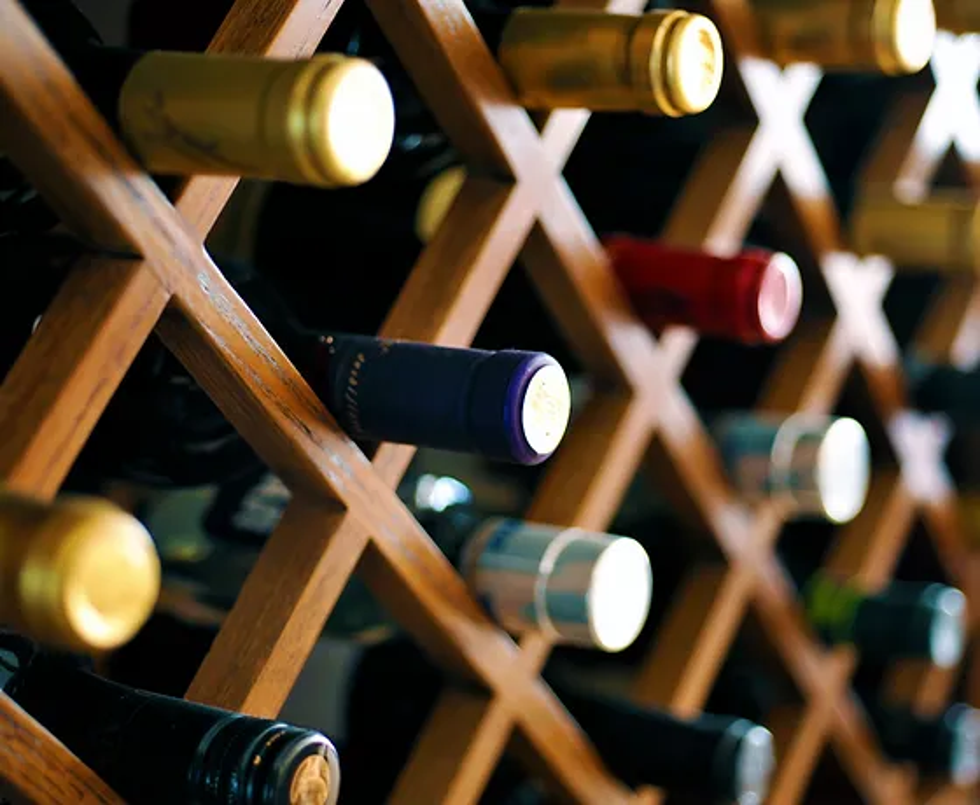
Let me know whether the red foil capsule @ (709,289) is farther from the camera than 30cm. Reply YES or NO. YES.
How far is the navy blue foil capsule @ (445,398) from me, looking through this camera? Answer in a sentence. The navy blue foil capsule @ (445,398) lies at roughly 49.8cm from the camera.
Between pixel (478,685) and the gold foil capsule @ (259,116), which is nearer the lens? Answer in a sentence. In this photo, of the gold foil capsule @ (259,116) and pixel (478,685), the one closer to the camera is the gold foil capsule @ (259,116).
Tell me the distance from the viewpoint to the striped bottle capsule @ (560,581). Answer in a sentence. Measured from the camera, the striped bottle capsule @ (560,581) is 56.8cm away.
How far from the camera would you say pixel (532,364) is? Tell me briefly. Pixel (532,364) has a depth from the camera of 49.6cm.
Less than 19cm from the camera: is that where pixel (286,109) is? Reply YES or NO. NO.
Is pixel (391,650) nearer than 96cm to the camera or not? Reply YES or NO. YES.
